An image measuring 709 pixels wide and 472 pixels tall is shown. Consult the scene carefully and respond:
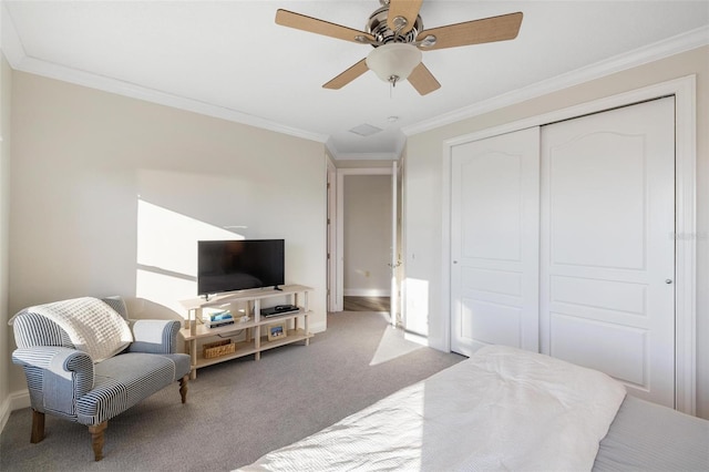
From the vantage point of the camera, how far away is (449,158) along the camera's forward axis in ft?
10.9

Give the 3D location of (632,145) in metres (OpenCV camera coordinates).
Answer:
(2.02, -0.66, 2.22)

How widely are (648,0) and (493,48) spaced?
0.78 metres

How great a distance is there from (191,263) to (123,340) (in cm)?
95

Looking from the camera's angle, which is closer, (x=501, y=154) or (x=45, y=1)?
(x=45, y=1)

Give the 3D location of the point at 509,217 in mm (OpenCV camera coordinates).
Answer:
(1457, -172, 2881)

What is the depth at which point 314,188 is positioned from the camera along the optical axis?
13.1 feet

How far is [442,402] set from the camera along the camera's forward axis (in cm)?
120

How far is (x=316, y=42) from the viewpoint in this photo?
6.75 feet

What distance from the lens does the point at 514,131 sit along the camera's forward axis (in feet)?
9.32

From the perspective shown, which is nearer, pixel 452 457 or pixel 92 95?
pixel 452 457

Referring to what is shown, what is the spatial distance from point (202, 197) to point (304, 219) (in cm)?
122

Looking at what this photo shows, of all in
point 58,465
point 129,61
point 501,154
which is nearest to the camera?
point 58,465

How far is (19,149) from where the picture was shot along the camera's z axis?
2.26 meters

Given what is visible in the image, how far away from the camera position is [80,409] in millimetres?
1674

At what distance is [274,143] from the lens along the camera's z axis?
364 cm

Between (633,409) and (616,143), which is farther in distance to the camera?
(616,143)

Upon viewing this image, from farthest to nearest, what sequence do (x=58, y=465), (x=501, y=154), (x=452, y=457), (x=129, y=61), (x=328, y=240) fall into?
(x=328, y=240) > (x=501, y=154) > (x=129, y=61) > (x=58, y=465) > (x=452, y=457)

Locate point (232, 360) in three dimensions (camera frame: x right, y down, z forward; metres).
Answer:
(-1.24, 1.26, 3.10)

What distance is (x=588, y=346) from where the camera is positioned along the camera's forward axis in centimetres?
244

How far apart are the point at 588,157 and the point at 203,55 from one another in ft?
9.95

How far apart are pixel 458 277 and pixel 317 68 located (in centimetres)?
241

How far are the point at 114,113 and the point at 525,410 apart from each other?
354 centimetres
